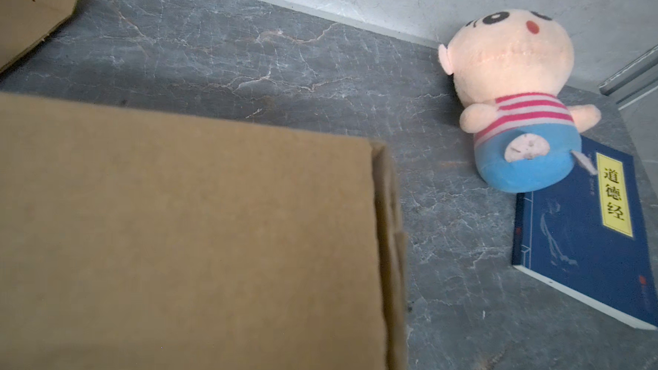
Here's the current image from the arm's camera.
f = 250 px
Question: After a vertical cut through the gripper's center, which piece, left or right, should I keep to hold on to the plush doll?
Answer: Right

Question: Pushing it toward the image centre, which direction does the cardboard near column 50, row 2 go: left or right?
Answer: Right

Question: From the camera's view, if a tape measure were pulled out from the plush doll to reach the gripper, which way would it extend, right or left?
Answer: Left

